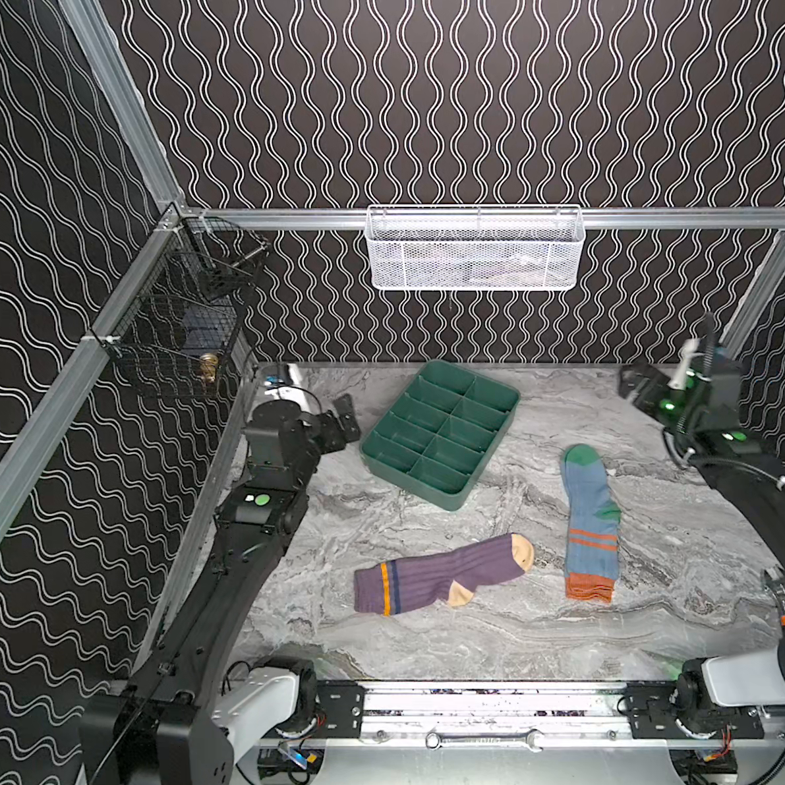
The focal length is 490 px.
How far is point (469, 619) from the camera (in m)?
0.853
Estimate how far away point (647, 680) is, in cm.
79.2
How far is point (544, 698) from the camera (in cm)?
77.6
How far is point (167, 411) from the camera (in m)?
0.928
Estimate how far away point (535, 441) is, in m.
1.088
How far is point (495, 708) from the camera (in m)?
0.770
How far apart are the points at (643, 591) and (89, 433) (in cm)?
93.9
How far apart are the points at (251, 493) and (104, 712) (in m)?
0.238
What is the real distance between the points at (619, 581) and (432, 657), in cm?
35.8
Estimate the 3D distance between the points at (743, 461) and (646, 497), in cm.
44.3
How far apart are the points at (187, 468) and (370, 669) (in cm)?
55.4
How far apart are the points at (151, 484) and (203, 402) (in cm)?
24.3
